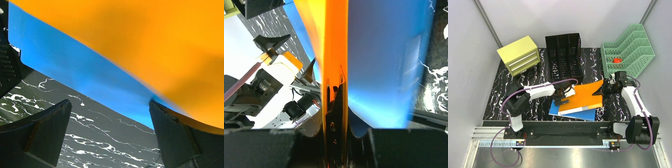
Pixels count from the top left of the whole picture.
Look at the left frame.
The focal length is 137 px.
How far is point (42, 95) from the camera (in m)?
0.188
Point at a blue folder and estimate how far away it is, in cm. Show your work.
Pixel: (87, 73)
Edge pixels: (8, 28), (148, 108)
Size in pixels = sqrt((148 - 8)^2 + (108 - 28)^2) = 161 px
True size: about 16.5 cm
Distance from the camera = focal length * true size / size in pixels = 137 * 16.5 / 161 = 14.0 cm
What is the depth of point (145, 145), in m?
0.216
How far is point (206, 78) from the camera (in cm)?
11.8
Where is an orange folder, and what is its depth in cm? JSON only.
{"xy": [140, 42], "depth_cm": 11.2}
